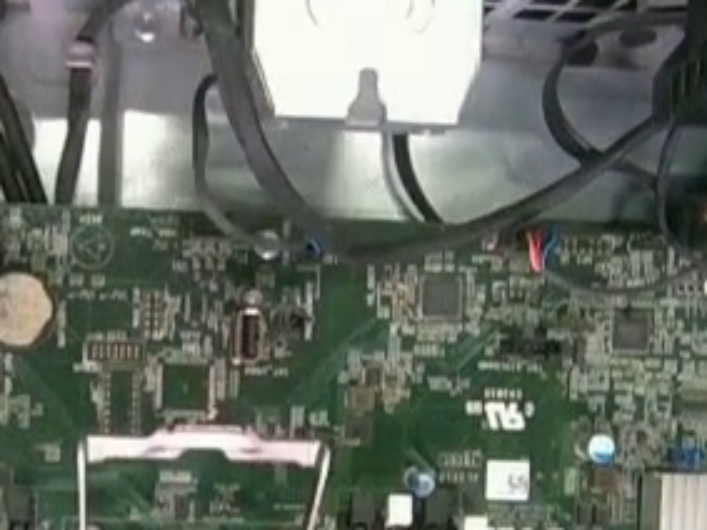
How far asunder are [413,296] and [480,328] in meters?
0.02

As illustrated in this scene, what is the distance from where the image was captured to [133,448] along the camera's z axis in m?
0.28

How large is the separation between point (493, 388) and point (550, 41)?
112 mm

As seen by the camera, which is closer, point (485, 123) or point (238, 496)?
point (238, 496)

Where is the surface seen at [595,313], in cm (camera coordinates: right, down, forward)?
(7.2, 1.5, 31.4)

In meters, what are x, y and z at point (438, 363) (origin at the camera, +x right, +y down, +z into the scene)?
(0.025, 0.030, 0.302)

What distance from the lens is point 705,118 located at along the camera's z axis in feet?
0.87

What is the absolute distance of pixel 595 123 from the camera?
1.096 feet

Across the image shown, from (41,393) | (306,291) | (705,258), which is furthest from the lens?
(705,258)

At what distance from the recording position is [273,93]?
0.21 meters

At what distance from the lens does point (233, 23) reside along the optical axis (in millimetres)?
222

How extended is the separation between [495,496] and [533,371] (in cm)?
3.9

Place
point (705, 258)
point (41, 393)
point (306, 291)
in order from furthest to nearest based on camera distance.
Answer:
1. point (705, 258)
2. point (306, 291)
3. point (41, 393)

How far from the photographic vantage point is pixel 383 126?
0.22 metres

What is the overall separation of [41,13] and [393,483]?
178mm

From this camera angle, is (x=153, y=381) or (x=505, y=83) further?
(x=505, y=83)

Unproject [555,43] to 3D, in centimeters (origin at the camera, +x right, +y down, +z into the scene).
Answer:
(6.2, -6.9, 33.5)

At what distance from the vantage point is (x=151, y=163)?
30.0 cm

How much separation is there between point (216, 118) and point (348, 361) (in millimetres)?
84

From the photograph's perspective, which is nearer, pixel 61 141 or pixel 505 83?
pixel 61 141

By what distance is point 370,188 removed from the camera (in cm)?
31.4

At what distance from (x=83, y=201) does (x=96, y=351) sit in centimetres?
4.8

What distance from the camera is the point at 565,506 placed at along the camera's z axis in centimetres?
30.7
